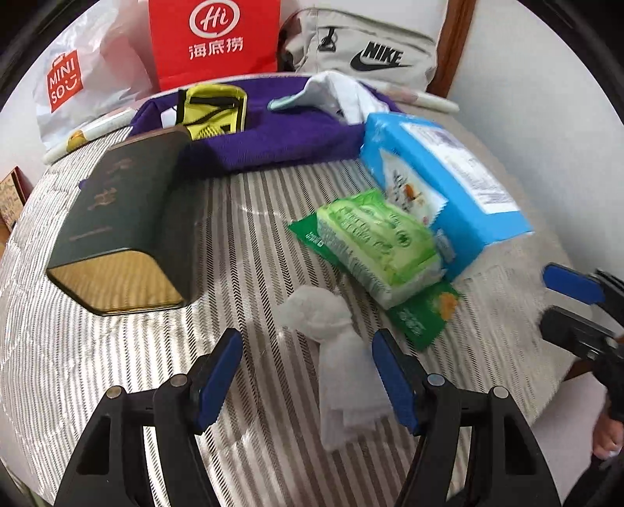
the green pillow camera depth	not visible
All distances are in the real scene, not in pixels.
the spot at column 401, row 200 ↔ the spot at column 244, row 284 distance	12.0cm
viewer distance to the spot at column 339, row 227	13.9cm
